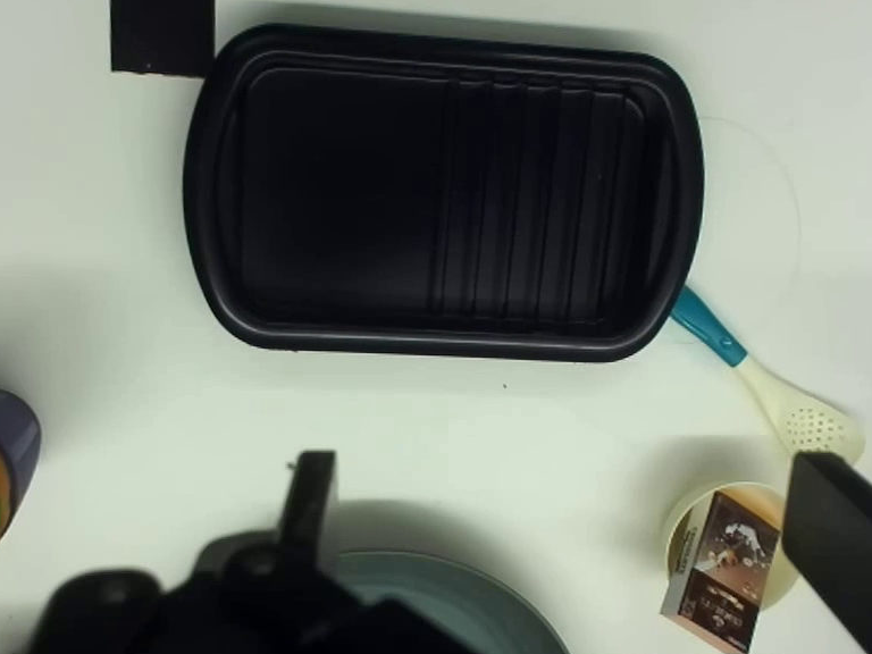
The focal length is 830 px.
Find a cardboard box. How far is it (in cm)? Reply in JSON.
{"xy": [729, 537], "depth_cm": 46.7}
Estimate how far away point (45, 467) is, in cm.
45.7
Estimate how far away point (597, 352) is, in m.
0.44
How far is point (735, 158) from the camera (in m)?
0.45
